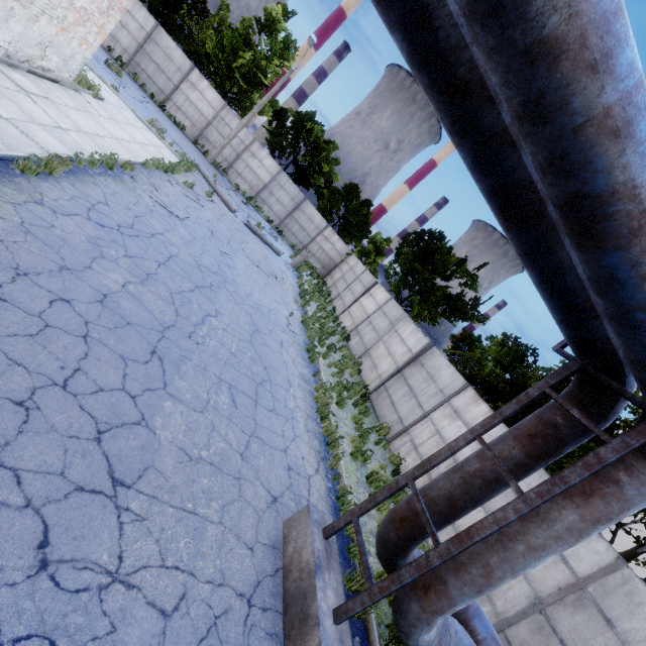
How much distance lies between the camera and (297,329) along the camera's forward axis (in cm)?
1305

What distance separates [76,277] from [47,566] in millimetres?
4126

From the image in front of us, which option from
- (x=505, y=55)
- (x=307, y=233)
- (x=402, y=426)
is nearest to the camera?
(x=505, y=55)

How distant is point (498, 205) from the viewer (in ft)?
9.49

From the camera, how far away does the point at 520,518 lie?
3725 millimetres

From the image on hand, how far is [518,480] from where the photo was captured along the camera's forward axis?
4.29m

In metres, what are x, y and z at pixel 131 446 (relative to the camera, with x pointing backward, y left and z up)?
(-4.02, 2.38, -1.54)

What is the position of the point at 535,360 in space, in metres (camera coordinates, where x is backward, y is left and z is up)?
(-17.98, -11.83, -2.11)

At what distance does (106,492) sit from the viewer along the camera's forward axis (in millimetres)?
3447

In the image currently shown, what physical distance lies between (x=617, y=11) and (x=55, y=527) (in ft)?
17.2

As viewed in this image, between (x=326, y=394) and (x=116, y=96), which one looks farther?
(x=116, y=96)

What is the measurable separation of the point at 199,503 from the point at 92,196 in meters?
7.10

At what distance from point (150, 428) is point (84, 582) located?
1822 mm

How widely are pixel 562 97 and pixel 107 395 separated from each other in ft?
17.3

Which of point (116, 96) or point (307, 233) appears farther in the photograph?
point (307, 233)

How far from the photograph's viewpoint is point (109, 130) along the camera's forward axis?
11.3 m

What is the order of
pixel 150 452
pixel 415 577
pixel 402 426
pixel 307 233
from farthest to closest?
pixel 307 233, pixel 402 426, pixel 150 452, pixel 415 577

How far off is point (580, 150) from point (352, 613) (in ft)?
16.2

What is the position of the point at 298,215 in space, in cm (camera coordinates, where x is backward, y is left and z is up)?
(-2772, 212, 923)

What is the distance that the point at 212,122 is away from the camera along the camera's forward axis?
2411cm

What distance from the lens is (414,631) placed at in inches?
157

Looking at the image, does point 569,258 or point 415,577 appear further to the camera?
point 415,577

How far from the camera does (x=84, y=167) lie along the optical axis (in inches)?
315
